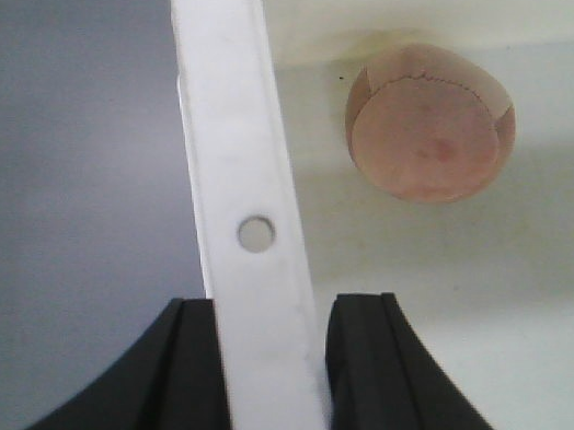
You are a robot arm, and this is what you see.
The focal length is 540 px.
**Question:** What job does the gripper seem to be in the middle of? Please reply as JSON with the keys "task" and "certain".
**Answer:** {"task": "possibly reaching for or handling something at the white edge between its fingers", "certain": false}

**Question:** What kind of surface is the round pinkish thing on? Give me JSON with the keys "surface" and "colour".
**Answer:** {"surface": "smooth, flat, pale surface", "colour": "off-white with a slight greenish tint"}

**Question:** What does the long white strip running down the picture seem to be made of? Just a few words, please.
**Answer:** Smooth white plastic, it seems

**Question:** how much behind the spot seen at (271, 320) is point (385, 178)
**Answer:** 8.1 inches

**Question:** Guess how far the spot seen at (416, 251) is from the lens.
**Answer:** 12.4 inches

